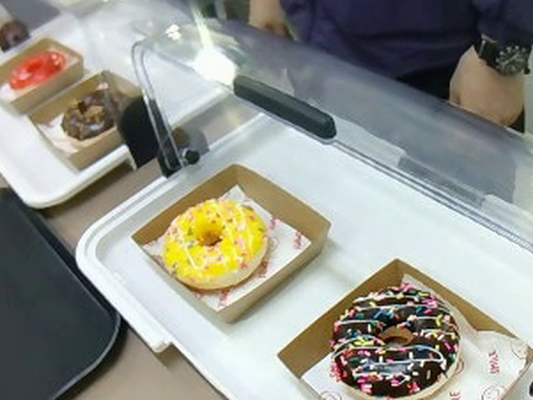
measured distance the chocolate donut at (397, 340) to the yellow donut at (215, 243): 20 cm
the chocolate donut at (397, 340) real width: 9 cm
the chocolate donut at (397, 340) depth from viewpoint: 44 cm
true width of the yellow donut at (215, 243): 9 cm
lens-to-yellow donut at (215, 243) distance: 57 cm
